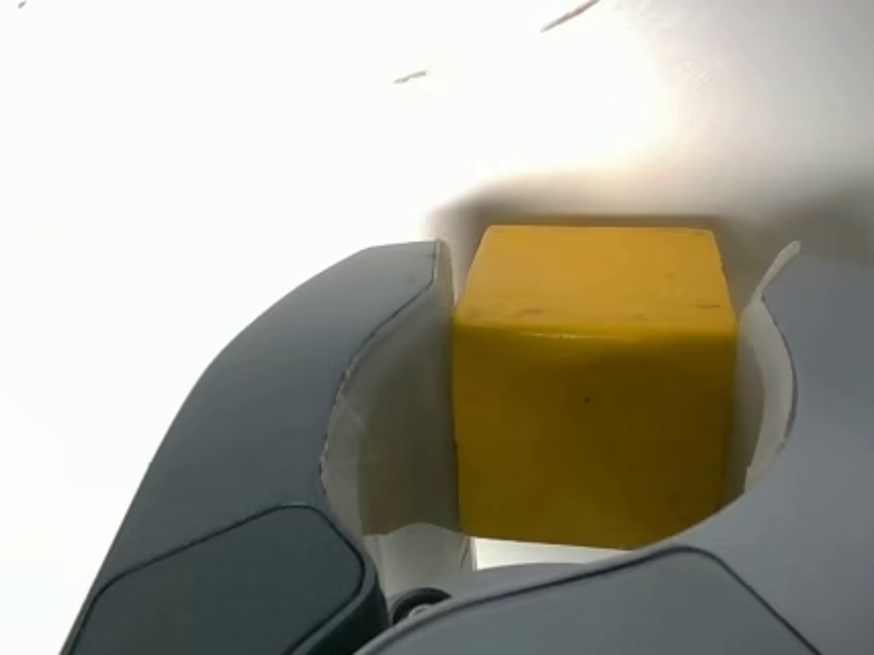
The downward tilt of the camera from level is 60 degrees.
